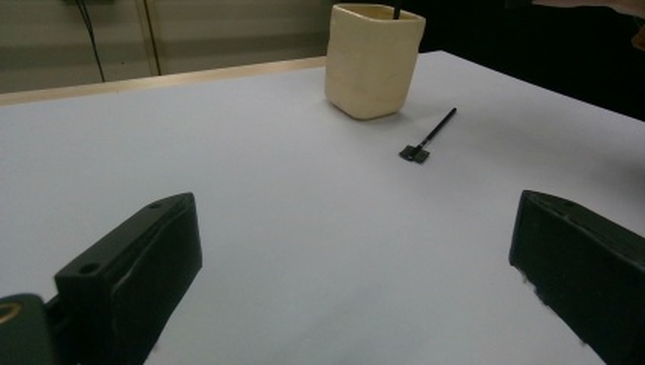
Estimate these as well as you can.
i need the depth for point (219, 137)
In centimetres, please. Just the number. 32.5
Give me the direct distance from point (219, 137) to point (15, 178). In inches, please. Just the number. 6.2
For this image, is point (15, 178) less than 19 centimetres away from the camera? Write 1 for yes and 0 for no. 0
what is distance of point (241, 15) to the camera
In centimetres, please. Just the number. 148.4
